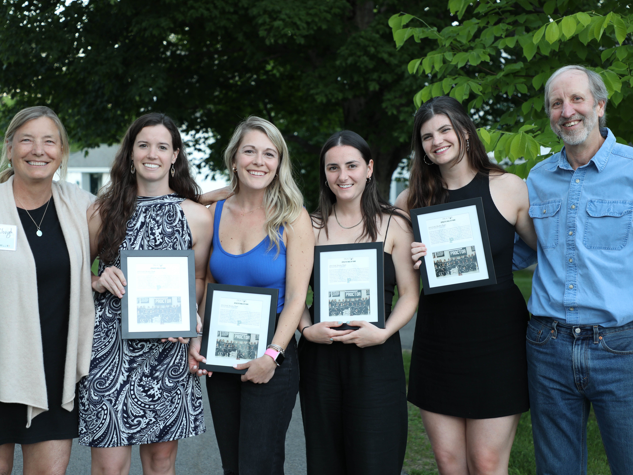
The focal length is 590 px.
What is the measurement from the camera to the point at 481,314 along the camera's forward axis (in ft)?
10.8

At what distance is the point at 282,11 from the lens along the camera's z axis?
11.8 meters

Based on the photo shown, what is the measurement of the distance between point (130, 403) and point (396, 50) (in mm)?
10549

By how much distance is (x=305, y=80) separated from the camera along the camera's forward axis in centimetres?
1319

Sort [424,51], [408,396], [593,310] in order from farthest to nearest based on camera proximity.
[424,51]
[408,396]
[593,310]

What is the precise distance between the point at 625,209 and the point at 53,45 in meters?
12.5

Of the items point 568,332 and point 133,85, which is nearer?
point 568,332

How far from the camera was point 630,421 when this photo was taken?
290 centimetres

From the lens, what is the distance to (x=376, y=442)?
122 inches

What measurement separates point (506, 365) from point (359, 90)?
10.7m

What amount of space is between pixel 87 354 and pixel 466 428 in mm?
2144

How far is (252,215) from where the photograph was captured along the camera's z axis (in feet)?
10.8

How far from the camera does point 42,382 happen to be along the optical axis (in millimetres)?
2973

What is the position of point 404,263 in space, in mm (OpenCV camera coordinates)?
(491, 148, 3312)

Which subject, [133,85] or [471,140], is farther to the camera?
[133,85]

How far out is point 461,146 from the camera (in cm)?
339

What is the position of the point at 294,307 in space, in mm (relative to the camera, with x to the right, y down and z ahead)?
(-120, 375, 3157)

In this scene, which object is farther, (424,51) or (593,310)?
(424,51)

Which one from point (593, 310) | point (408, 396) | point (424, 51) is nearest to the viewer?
point (593, 310)

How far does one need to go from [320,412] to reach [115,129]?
12287 millimetres

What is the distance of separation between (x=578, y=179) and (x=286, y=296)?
5.35ft

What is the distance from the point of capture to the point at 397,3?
12.5m

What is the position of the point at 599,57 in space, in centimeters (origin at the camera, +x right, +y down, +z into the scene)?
(247, -157, 520)
